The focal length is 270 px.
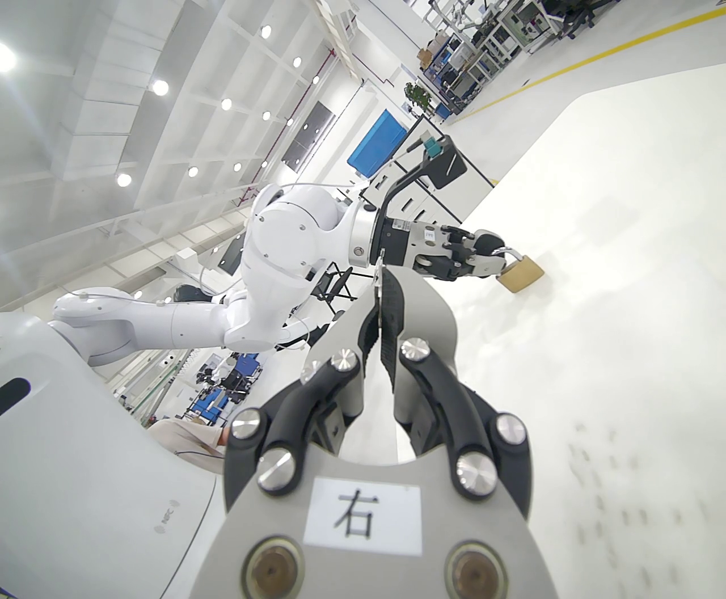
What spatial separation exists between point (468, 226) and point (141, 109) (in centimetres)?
452.2

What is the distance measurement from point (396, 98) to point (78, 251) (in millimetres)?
6204

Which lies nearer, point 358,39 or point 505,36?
point 505,36

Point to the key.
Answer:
[377,271]

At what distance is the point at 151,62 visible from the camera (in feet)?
9.52

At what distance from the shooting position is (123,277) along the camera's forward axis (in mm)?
4369

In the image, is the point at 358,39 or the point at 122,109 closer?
the point at 122,109

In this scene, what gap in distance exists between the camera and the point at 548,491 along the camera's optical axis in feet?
0.59

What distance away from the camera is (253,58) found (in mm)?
4165

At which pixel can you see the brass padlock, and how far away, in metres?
(522, 274), 0.317 metres

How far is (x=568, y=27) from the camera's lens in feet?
9.95

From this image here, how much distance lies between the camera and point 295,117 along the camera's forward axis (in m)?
5.67

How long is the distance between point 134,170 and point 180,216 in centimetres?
150.0

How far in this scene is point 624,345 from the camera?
195mm

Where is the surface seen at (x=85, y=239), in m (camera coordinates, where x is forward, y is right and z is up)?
(3.735, -4.071, 0.654)

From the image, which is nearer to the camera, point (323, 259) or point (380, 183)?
point (323, 259)

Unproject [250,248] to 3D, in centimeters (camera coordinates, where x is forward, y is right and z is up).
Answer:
(32.7, -13.3, 4.3)

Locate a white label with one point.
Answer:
[363, 514]

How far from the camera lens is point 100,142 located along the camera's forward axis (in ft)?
10.00

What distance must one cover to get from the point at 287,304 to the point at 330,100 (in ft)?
21.39
